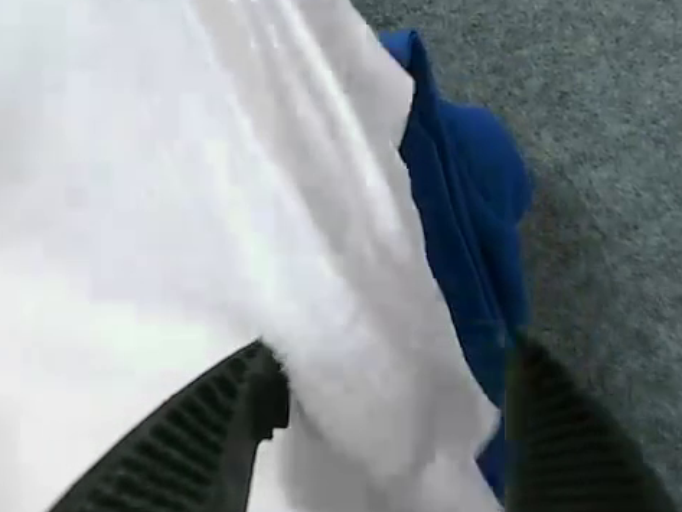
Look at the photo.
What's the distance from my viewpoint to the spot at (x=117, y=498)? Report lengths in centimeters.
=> 8.8
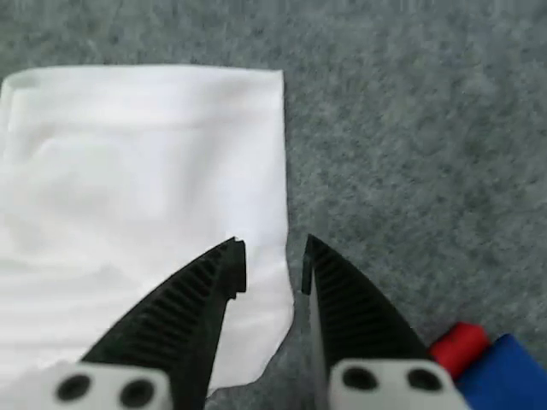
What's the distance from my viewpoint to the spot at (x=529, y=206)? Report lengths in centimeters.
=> 19.7
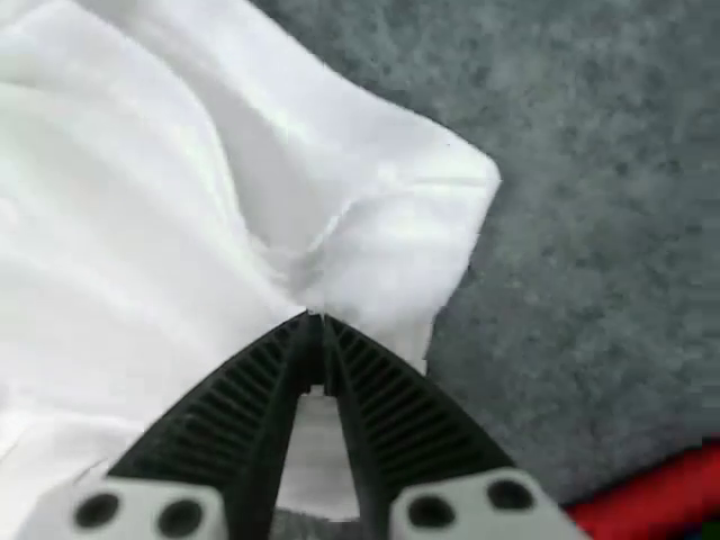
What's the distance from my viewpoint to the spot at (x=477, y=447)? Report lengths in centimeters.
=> 8.8
